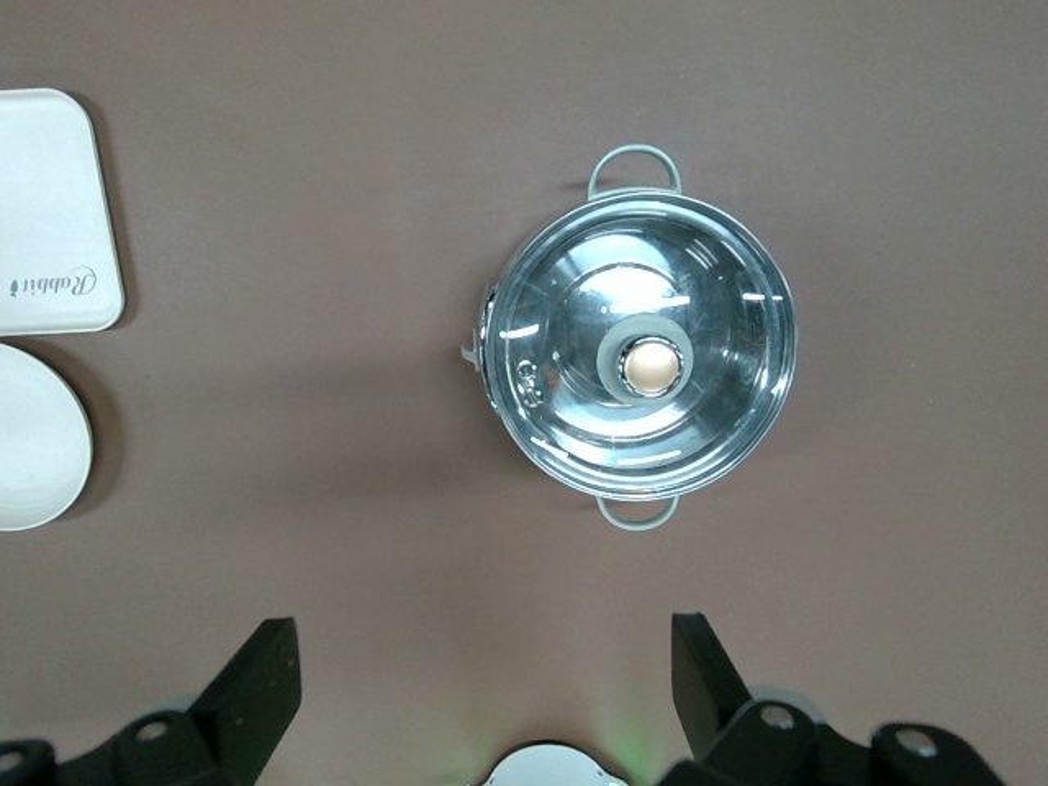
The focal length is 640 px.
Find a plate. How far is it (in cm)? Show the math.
Pixel: (45, 429)
Edge pixels: (45, 367), (45, 523)
Size in pixels = 523 - 367 = 156 px
True size ≈ 16.2 cm
Depth = focal length × true size / size in pixels = 640 × 16.2 / 156 = 66.5 cm
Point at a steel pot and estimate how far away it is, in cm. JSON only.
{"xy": [634, 347], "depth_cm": 44.6}
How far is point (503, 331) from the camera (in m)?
0.522
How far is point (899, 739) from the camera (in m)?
0.097
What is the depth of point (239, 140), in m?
0.584
